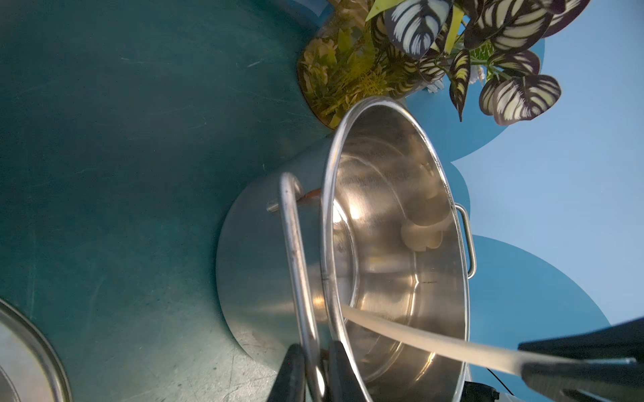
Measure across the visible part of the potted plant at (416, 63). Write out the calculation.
Real size: about 29.2 cm
Opposite edges: (298, 63), (540, 63)
Size in the image = 540 - 298 = 242 px
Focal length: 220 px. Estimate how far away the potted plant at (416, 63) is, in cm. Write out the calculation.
Depth = focal length * real size / size in the image = 220 * 29.2 / 242 = 26.5 cm
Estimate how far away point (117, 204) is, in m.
0.184
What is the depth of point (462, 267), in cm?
27.2
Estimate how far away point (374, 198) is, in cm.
31.6
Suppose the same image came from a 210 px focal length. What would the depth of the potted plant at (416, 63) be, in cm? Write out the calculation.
Depth = focal length * real size / size in the image = 210 * 29.2 / 242 = 25.3 cm
